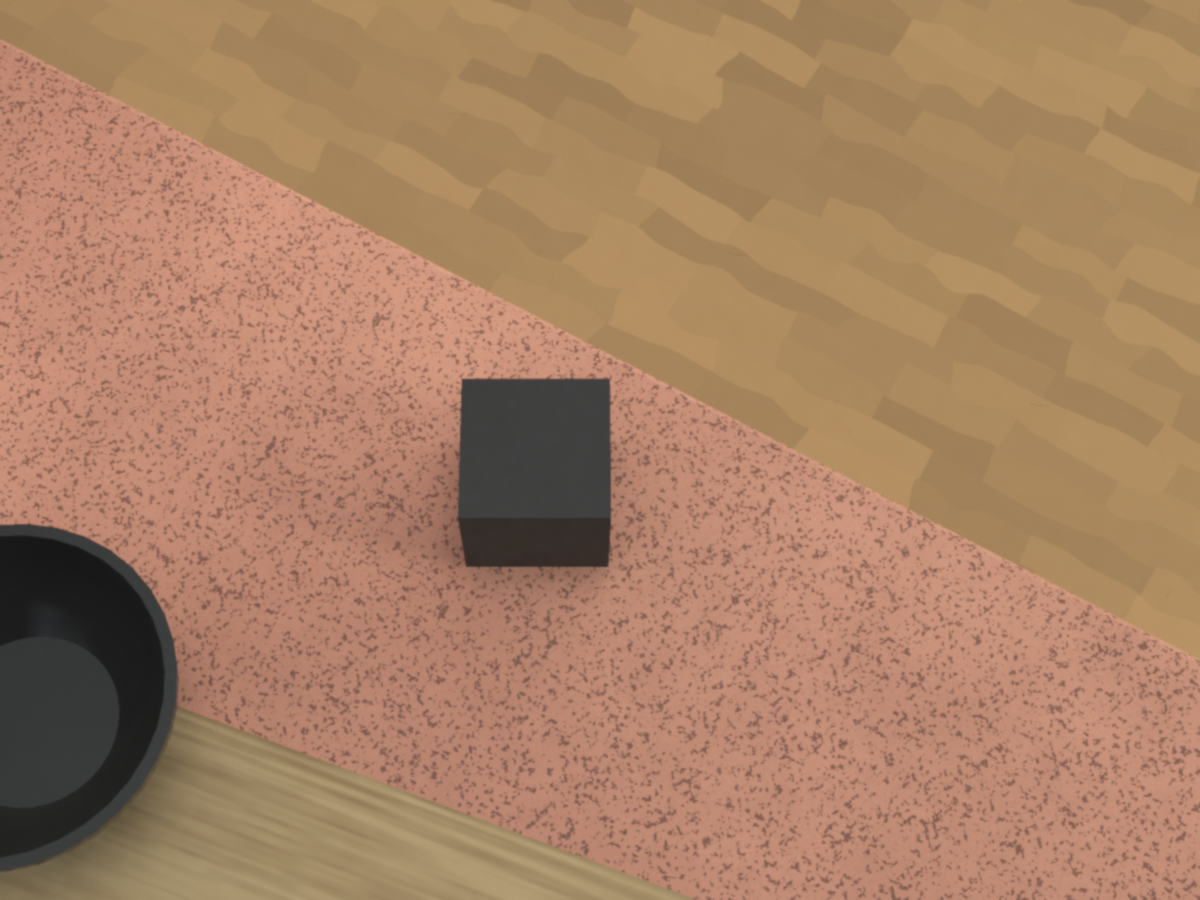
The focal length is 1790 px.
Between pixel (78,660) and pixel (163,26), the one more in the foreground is pixel (78,660).
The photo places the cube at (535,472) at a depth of 44.2 cm.
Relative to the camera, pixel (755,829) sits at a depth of 44.6 cm.
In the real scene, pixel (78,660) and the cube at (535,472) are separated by 12.7 cm, point to point.
